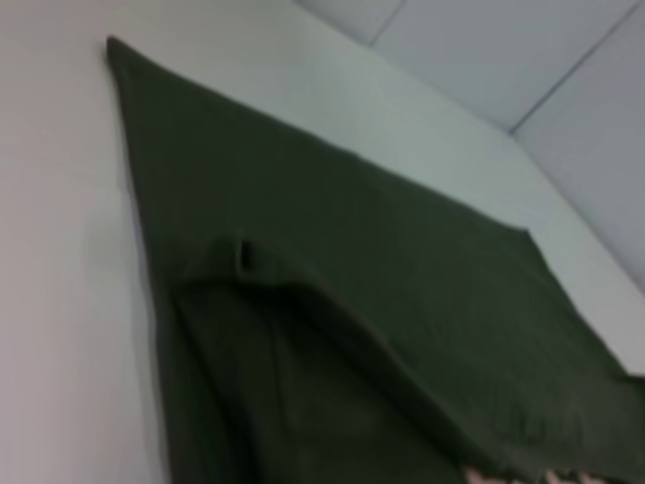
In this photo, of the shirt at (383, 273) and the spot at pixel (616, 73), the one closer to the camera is the shirt at (383, 273).
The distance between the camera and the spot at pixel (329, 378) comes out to 12 inches.
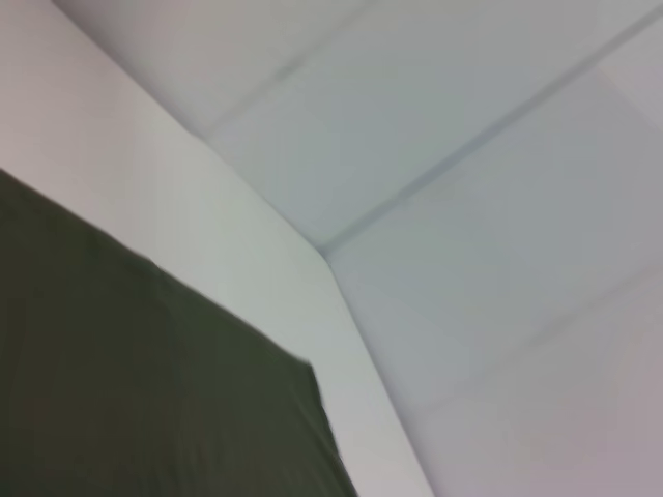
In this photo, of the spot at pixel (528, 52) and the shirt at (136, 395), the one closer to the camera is the shirt at (136, 395).
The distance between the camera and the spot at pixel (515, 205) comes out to 40 inches.
